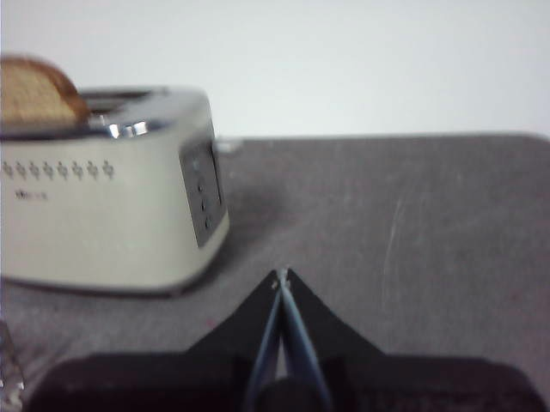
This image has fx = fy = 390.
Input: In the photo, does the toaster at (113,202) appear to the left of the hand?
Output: yes
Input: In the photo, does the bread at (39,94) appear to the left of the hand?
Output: yes
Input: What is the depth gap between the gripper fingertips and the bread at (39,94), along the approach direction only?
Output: 23.4 cm.
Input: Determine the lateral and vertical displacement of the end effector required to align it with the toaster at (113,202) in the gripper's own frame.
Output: 14.1 cm left and 4.3 cm down.
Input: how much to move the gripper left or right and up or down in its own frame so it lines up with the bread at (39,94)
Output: 20.4 cm left and 4.0 cm up.
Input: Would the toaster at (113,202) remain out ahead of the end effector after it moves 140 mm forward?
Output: yes
